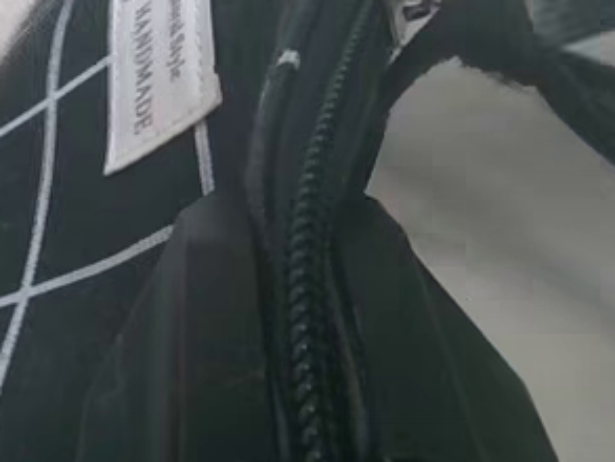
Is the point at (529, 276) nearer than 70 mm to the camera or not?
no
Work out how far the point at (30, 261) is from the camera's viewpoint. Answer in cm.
12.8 cm
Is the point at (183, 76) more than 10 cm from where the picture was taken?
yes
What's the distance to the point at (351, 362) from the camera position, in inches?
2.6 in
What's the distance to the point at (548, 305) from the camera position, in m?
0.164 m
